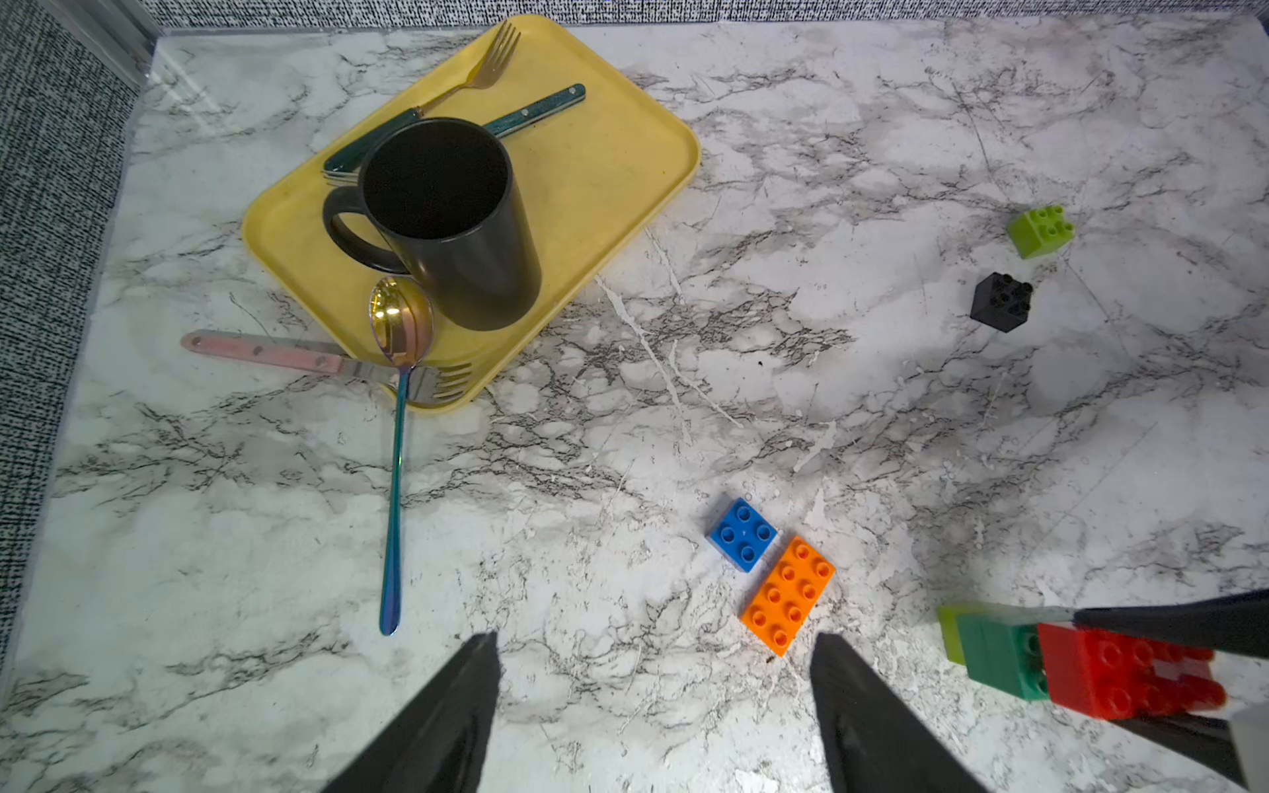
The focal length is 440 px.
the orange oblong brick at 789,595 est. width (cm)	3.2
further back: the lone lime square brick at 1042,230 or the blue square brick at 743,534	lone lime square brick
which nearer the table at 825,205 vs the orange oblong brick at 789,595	orange oblong brick
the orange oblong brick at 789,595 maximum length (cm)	6.2
